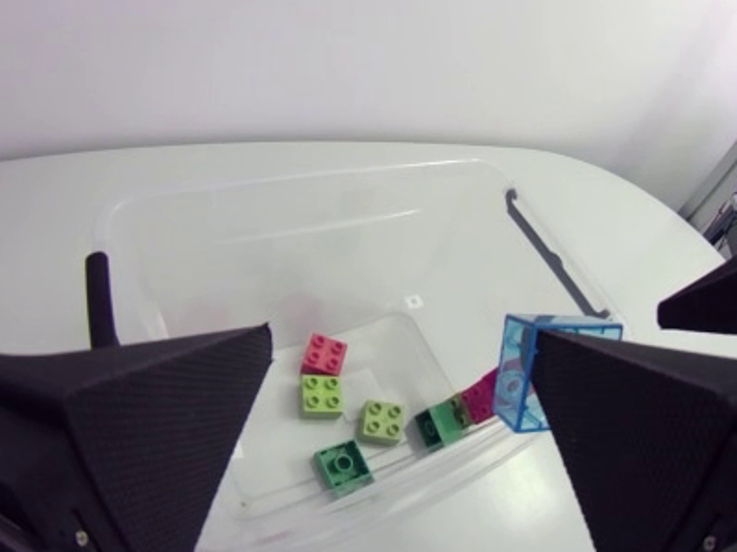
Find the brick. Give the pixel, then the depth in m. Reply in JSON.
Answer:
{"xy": [534, 370], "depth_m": 0.097}

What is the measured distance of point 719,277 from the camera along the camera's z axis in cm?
12.5

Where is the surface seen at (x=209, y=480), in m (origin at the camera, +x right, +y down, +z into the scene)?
(-0.032, 0.042, 0.074)

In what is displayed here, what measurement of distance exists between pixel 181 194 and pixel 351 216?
0.377 ft

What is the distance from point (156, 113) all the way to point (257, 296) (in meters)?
0.318

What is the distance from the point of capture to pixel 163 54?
38.4 centimetres

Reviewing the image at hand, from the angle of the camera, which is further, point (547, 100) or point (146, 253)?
point (547, 100)

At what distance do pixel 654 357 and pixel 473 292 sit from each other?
31.0cm

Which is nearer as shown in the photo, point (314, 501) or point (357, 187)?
point (357, 187)

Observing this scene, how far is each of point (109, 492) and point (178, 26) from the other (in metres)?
0.469

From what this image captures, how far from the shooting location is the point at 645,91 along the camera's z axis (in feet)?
2.240

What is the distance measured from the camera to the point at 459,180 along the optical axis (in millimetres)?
301

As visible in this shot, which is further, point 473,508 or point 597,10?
point 597,10

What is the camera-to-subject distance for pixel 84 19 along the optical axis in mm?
307

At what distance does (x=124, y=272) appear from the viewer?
0.197 m

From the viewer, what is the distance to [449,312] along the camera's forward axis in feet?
1.392

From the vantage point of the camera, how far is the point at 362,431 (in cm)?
31.5

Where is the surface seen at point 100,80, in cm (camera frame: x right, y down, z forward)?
(-31.8, -21.5, 37.6)
